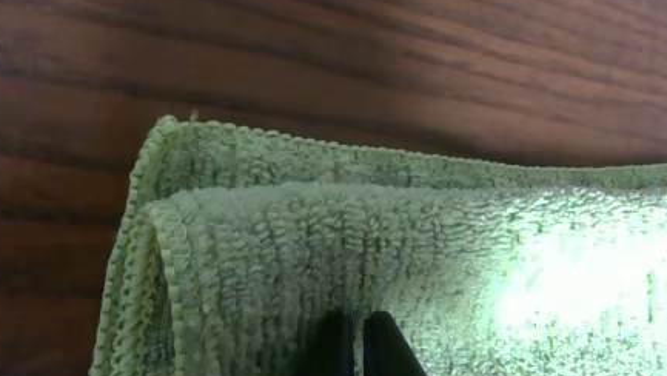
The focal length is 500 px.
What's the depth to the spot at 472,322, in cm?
12.1
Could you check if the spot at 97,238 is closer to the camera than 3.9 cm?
No.
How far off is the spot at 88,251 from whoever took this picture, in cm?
9.2
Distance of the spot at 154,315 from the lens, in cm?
9.0
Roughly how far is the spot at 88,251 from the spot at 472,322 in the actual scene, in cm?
8.5
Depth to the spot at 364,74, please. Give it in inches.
4.6
